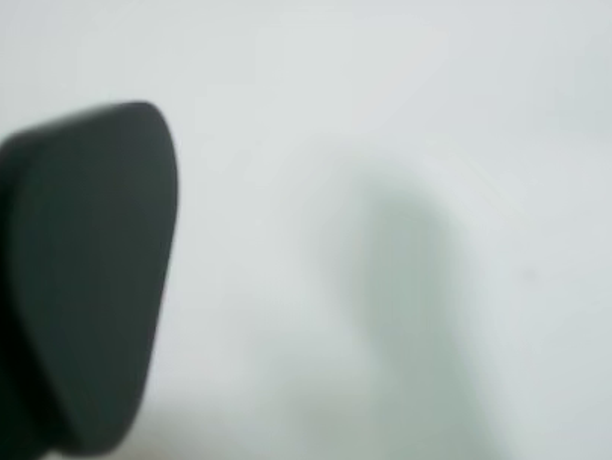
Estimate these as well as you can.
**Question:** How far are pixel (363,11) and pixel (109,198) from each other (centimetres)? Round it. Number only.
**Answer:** 17

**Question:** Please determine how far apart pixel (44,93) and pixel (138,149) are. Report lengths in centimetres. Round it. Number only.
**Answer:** 18

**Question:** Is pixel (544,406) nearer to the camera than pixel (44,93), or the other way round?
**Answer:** pixel (544,406)

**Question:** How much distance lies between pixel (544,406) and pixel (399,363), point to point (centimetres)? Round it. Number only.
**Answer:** 4

